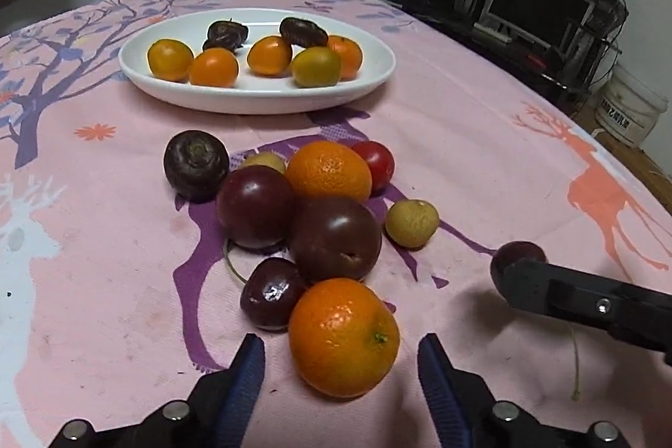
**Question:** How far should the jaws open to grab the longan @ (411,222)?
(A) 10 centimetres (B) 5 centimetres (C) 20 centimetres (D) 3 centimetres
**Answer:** (D) 3 centimetres

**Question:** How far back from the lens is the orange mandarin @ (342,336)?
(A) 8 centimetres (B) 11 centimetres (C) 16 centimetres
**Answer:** (B) 11 centimetres

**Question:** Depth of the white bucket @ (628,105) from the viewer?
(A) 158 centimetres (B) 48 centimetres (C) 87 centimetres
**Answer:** (C) 87 centimetres

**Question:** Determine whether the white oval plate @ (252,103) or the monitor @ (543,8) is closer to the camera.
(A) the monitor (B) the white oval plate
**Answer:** (B) the white oval plate

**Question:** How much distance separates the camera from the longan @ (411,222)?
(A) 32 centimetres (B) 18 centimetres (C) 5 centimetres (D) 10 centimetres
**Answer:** (B) 18 centimetres

